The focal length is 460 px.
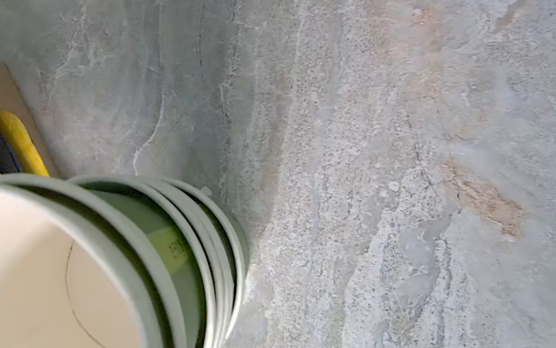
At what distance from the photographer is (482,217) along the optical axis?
1.059 ft

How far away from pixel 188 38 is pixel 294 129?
0.332 feet

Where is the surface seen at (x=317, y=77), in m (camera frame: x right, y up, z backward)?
(0.025, 0.063, -0.333)

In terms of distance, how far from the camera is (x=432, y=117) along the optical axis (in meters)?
0.327

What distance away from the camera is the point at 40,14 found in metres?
0.353

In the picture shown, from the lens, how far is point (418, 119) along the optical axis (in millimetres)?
328

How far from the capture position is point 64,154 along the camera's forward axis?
346 mm

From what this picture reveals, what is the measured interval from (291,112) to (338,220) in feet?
0.243

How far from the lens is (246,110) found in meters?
0.336

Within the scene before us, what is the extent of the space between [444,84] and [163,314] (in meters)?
0.273

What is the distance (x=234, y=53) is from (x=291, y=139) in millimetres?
72

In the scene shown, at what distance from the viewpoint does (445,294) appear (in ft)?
1.059

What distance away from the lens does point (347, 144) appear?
330 millimetres

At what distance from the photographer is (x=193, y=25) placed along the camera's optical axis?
0.342m

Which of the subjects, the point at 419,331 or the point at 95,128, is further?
the point at 95,128

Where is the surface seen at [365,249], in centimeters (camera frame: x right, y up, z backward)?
(5.1, -4.4, -32.7)

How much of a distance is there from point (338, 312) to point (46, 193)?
0.831 ft

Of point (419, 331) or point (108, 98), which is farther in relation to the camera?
point (108, 98)

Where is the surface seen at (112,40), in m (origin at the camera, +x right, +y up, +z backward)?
(-0.130, 0.100, -0.347)

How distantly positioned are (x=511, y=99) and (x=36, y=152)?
32.2 centimetres
